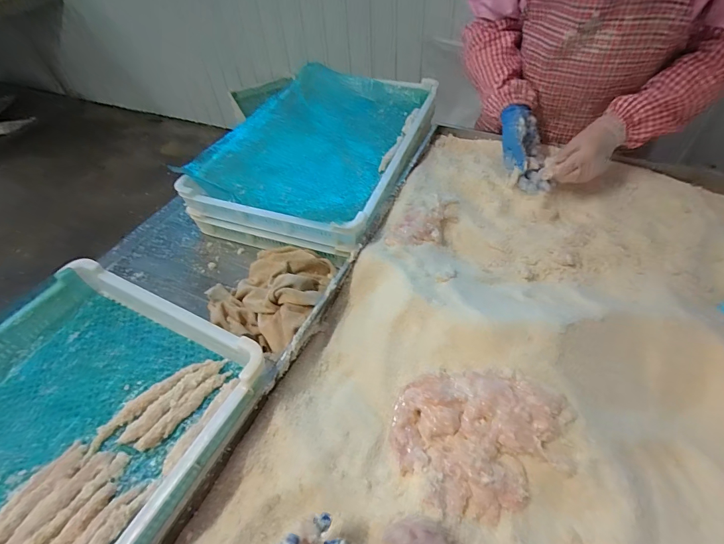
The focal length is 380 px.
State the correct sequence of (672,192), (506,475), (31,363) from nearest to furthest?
1. (506,475)
2. (31,363)
3. (672,192)

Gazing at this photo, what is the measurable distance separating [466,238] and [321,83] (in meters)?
0.633

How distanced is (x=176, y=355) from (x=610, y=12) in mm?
885

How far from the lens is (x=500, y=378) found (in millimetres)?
483

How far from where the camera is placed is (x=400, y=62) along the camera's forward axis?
6.450 ft

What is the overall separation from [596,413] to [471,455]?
17.6 cm

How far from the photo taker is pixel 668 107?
666mm

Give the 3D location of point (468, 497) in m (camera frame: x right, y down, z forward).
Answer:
(0.121, 0.257, 0.428)

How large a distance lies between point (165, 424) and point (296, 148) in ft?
2.132

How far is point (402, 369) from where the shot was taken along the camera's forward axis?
53.4 centimetres

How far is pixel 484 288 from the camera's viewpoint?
607 mm

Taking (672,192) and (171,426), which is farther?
(672,192)

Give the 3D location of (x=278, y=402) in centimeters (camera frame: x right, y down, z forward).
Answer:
(-11.2, 17.5, 50.5)

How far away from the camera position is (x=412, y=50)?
1.910 m

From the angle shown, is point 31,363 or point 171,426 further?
point 31,363

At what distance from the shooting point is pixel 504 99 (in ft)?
2.483

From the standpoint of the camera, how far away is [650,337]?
54.2 cm

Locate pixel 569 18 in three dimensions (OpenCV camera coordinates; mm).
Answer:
(365, -446, 664)

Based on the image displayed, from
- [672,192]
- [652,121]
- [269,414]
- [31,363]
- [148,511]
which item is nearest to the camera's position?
[148,511]

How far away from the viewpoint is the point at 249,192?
786mm

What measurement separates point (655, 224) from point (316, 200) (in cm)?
64.1

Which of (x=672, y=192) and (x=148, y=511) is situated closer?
(x=148, y=511)

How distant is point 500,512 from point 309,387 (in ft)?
0.909
